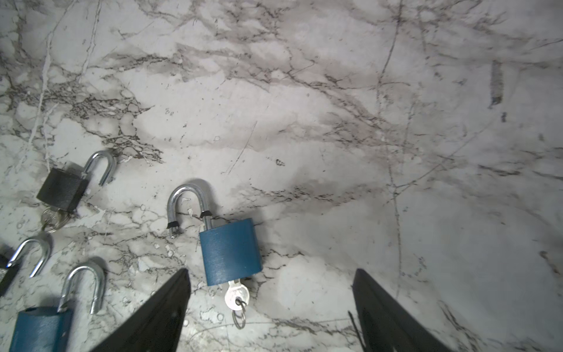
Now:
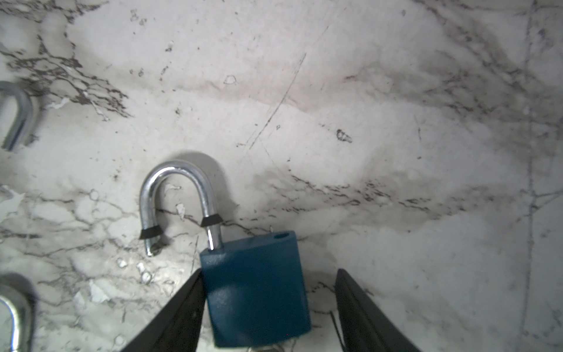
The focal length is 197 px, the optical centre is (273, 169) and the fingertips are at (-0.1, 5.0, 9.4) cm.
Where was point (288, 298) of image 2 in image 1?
[247, 252]
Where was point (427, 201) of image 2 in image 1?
[331, 195]
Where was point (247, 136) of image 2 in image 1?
[226, 167]
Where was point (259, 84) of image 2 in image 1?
[232, 139]
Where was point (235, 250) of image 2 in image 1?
[217, 228]
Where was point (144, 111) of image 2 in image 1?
[171, 159]
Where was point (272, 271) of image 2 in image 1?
[238, 237]
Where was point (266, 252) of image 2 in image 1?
[234, 228]
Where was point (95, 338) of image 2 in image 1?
[139, 293]
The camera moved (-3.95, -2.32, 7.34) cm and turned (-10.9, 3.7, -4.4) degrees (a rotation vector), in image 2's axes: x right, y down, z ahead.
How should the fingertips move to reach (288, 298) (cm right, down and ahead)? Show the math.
Same point in image 1: (247, 252)
Lens distortion: small
Corrected for the turn = (247, 252) rotated by (10.9, -3.7, 4.4) degrees = (231, 209)
Disparity in y = 209 - 298 = -89 px
Pixels from centre = 209 - 169 = 40 px
Depth = (focal length * move down - pixels from centre * move ahead) / disparity = (197 * (-2.32) - 40 * 7.34) / (-89) = (-457.04 - 293.6) / (-89) = -750.64 / (-89) = 8.4 cm
Right of the camera ≈ 0.6 cm
Down from the camera ≈ 5.2 cm
Offset = (right, down, depth) - fingertips = (0.6, 5.2, 8.4) - (-0.1, 5.0, 9.4) = (0.7, 0.2, -1.0) cm
Between the fingers? yes
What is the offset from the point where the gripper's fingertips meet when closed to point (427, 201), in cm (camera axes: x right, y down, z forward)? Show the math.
Same point in image 1: (331, 195)
Lens distortion: small
Corrected for the turn = (331, 195) rotated by (10.9, -3.7, 4.4) degrees = (316, 161)
Disparity in x = 316 - 427 = -111 px
Pixels from centre = 316 - 273 = 43 px
Depth = (focal length * move right - pixels from centre * move ahead) / disparity = (197 * (-3.95) - 43 * 7.34) / (-111) = (-778.15 - 315.62) / (-111) = -1093.77 / (-111) = 9.9 cm
Right of the camera = (x - centre x) * depth / focal length = (427 - 273) * 9.9 / 197 = 7.7 cm
Down from the camera = (y - centre y) * depth / focal length = (201 - 169) * 9.9 / 197 = 1.6 cm
Offset = (right, down, depth) - fingertips = (7.7, 1.6, 9.9) - (-0.1, 5.0, 9.4) = (7.8, -3.4, 0.5) cm
Between the fingers? no
